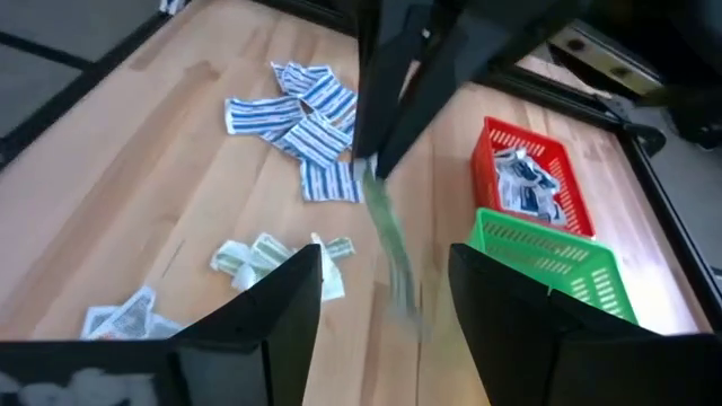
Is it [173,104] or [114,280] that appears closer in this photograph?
[114,280]

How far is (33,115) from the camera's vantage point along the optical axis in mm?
327

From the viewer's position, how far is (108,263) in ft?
0.891

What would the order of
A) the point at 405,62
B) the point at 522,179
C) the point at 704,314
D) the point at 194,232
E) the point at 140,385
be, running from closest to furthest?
the point at 140,385, the point at 405,62, the point at 194,232, the point at 522,179, the point at 704,314

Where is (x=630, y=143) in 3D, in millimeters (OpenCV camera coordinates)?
(457, -96, 614)

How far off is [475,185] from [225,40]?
1.221 feet

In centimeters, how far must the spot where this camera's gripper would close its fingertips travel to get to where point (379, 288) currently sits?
22.5

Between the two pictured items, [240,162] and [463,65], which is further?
[240,162]

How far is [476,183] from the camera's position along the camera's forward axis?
0.436 metres

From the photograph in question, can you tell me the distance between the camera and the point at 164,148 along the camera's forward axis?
349 mm

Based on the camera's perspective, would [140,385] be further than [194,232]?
No

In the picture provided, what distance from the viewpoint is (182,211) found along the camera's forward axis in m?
0.315

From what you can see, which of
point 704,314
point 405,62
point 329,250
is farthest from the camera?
point 704,314

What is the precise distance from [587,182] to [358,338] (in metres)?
0.428

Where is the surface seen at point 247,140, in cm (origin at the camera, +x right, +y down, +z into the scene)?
(-11.7, -6.4, 38.6)

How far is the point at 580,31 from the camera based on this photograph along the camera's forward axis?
0.405 ft

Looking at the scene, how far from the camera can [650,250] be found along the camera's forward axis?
0.473 meters

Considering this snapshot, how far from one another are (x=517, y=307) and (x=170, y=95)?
420 millimetres

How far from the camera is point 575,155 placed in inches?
22.25

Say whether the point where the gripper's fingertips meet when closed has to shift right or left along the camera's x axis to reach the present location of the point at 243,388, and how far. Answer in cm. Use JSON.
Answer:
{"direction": "left", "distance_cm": 2.7}

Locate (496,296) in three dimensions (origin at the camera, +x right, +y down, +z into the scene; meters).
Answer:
(0.030, 0.021, 0.080)

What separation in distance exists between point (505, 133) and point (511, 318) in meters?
0.423

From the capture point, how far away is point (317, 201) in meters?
0.365

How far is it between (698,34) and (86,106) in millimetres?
439

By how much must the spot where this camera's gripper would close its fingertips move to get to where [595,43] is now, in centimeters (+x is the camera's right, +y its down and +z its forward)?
(7.1, -7.3, 1.6)

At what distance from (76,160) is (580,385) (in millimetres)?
384

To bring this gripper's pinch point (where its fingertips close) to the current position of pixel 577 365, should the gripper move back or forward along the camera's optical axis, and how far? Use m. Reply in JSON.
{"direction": "back", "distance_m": 0.053}
